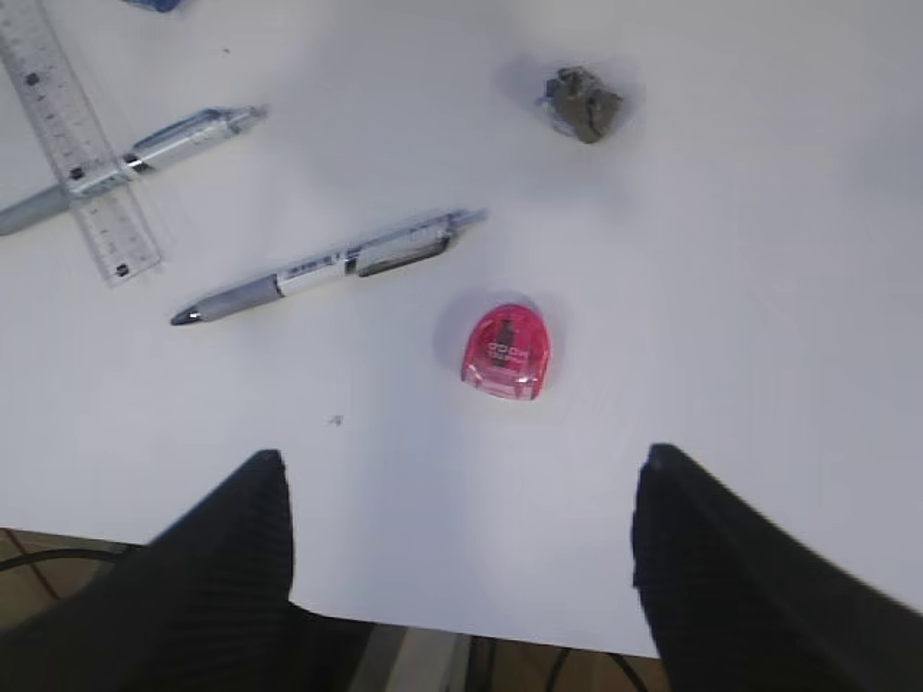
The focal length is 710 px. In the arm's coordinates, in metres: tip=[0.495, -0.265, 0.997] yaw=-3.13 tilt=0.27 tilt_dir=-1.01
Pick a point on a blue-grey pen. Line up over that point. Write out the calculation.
Blue-grey pen: pixel (427, 238)
Going straight down, the gripper lands at: (512, 285)
Gap right in the image ~ -0.038 m
Gap up in the image ~ 0.021 m
Image right, in the arm's axes = (cos(yaw), sin(yaw)) = (cos(-3.13), sin(-3.13)) = (-1.000, -0.012)
Image up, in the arm's axes = (-sin(yaw), cos(yaw)) = (0.012, -1.000)
Move = gap right * image right + gap up * image up = -0.038 * (-1.000, -0.012) + 0.021 * (0.012, -1.000) = (0.038, -0.021) m
Target = tip + move = (0.495, -0.265) + (0.038, -0.021) = (0.533, -0.286) m
Distance to move = sqrt(0.038**2 + (-0.021)**2) = 0.043 m
Lined up before the move (within 0.02 m)? 0.043 >= 0.02, so no
